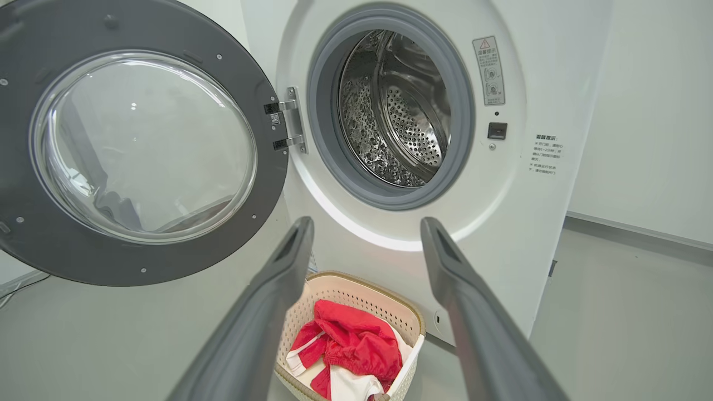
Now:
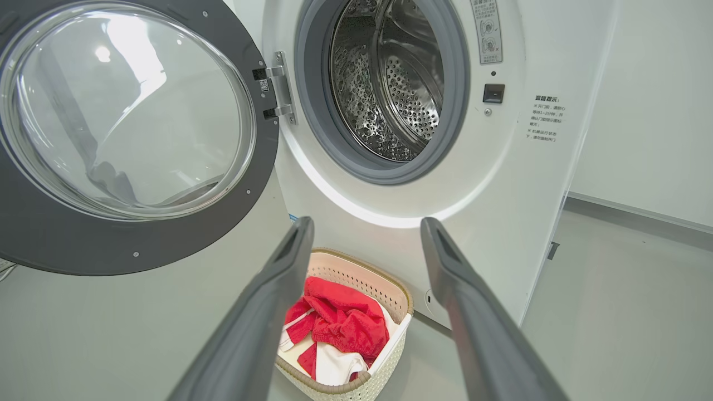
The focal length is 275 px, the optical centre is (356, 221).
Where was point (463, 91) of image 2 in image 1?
[469, 128]
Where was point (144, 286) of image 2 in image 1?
[150, 311]
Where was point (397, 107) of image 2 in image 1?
[398, 133]
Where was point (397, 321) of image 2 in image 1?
[409, 342]
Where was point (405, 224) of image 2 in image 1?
[414, 247]
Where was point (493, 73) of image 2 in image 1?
[497, 113]
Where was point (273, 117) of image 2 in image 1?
[283, 147]
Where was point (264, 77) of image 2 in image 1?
[276, 110]
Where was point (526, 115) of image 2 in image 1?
[528, 151]
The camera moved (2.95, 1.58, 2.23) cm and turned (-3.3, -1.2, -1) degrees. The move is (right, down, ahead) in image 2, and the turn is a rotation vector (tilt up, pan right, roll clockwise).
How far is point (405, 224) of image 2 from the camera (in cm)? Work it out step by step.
Same point in image 1: (414, 247)
Lens distortion: small
With the camera's turn undone = (414, 247) rotated by (3.3, 1.2, 1) degrees = (419, 232)
Disparity in x = 419 - 405 = 14 px
Pixels from centre = 419 - 356 = 63 px
Depth = (focal length * move right - pixels from centre * move ahead) / disparity = (275 * 2.95 - 63 * 2.23) / 14 = (811.25 - 140.49) / 14 = 670.76 / 14 = 47.9 cm
